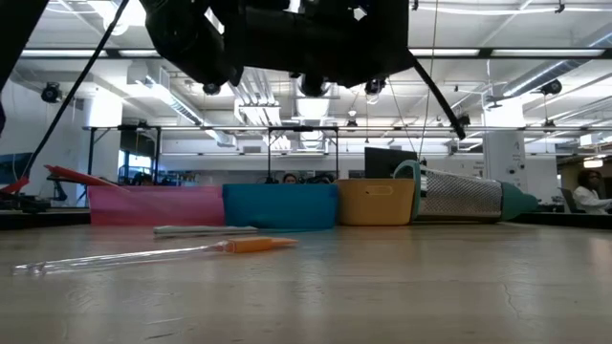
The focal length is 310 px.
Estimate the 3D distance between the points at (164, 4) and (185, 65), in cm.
5.6
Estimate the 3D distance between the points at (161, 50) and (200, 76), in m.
0.052
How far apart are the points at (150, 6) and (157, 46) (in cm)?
4.6
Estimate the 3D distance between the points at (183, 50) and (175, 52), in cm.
0.8
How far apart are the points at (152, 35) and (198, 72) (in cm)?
5.1
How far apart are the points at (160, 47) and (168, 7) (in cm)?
4.0
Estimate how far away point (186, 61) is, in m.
0.302
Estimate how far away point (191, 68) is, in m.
0.316
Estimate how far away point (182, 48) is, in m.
0.292
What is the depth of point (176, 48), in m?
0.293
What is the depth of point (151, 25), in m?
0.296
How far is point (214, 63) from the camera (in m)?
0.323
